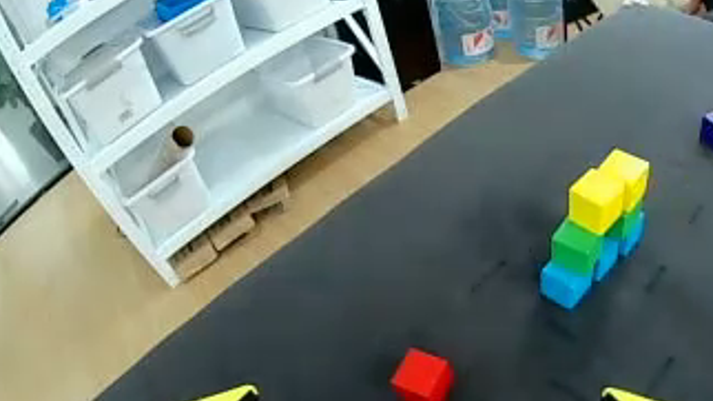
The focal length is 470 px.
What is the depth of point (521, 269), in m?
0.39
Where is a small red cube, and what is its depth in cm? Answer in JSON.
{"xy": [421, 379], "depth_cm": 30.4}
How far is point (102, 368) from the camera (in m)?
1.28
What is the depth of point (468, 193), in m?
0.46
